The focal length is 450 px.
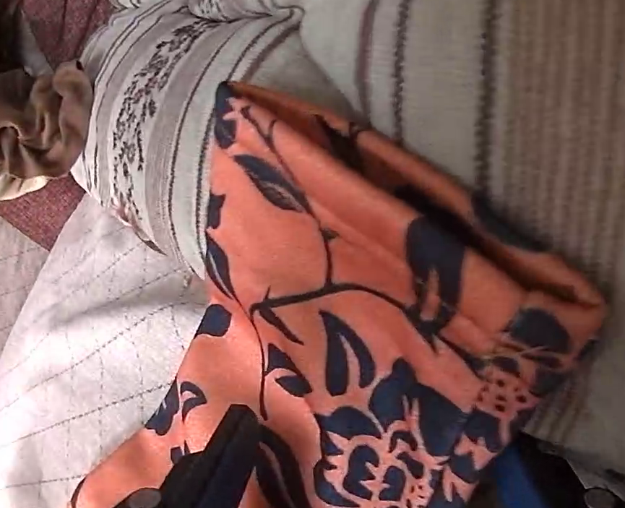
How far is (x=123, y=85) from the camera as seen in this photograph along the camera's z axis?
0.23 meters

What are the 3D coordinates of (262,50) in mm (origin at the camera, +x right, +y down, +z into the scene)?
(-19, -71, 144)

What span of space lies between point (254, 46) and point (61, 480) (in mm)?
241

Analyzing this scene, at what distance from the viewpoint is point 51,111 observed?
263 millimetres

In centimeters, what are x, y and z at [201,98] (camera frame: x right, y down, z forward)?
(-4.4, -6.1, 16.4)

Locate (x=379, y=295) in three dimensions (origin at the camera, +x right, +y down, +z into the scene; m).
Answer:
(0.015, 0.009, 0.096)

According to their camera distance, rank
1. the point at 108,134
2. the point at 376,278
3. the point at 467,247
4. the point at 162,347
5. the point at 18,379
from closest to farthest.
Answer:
the point at 467,247, the point at 376,278, the point at 162,347, the point at 108,134, the point at 18,379

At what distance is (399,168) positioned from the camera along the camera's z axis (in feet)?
0.28

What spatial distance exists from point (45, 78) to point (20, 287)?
0.718ft

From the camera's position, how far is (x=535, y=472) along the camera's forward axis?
0.243ft

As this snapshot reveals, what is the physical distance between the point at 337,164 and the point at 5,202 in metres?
0.41

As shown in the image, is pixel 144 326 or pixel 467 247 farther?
pixel 144 326

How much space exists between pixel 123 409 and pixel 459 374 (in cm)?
17.8

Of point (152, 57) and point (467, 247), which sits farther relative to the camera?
point (152, 57)

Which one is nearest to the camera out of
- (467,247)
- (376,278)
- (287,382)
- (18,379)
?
(467,247)

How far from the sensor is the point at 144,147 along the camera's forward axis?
0.649 ft

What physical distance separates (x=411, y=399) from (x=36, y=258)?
0.43m

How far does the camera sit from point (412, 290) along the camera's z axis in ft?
0.28

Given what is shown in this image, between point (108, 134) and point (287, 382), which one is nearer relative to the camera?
point (287, 382)

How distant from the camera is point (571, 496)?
6.5 cm

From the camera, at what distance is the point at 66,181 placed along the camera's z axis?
394 millimetres

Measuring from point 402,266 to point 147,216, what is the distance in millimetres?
152

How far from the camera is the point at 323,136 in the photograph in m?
0.10
